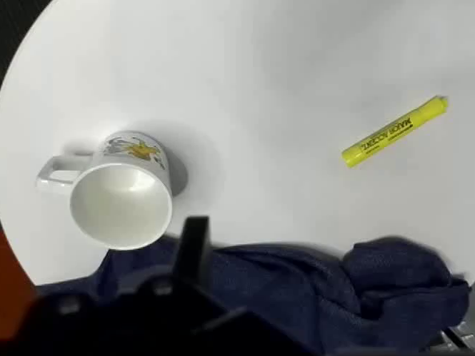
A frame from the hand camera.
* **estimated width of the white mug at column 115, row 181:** 4 in
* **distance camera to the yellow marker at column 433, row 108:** 21 in
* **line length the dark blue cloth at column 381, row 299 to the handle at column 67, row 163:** 15 in
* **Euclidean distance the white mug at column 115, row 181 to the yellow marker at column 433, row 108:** 14 in
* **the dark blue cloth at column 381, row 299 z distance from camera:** 25 in
